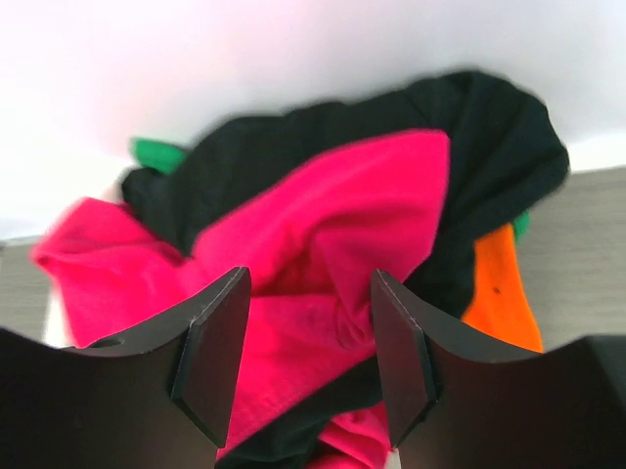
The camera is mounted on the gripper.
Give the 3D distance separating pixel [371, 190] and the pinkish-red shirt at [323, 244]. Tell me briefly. Around 0.029m, point to point.
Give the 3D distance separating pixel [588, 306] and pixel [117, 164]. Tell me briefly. Around 0.390m, point to point.
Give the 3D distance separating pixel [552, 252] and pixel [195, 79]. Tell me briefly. Around 0.274m, point to point.
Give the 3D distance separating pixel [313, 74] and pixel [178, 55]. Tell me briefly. Around 0.074m, point to point.
